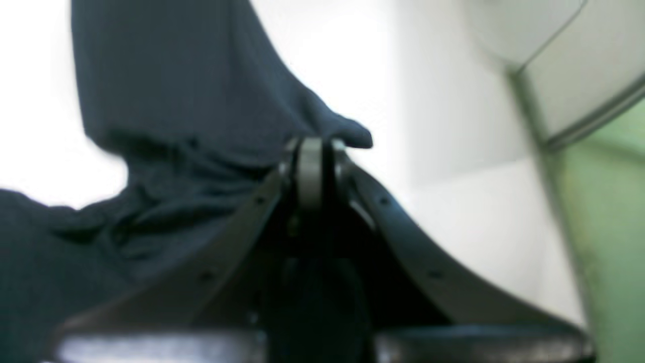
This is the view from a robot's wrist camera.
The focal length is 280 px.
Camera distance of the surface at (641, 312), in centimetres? I'd estimate 23.4 cm.
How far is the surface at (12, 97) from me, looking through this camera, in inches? Looks like 6.7 in.
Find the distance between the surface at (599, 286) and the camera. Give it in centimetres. About 23.3 cm from the camera.
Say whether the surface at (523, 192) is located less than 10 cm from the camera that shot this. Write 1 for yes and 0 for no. 0
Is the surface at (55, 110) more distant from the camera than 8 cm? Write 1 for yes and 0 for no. 1
